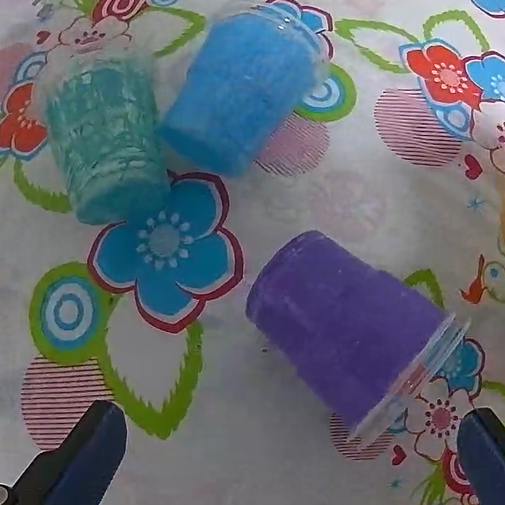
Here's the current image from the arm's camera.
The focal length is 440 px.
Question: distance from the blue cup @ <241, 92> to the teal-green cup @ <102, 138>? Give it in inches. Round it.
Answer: 3 inches

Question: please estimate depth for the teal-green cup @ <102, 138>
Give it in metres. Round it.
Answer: 0.19 metres

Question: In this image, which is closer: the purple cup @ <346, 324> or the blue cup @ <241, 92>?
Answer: the purple cup

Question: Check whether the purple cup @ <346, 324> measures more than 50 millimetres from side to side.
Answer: yes

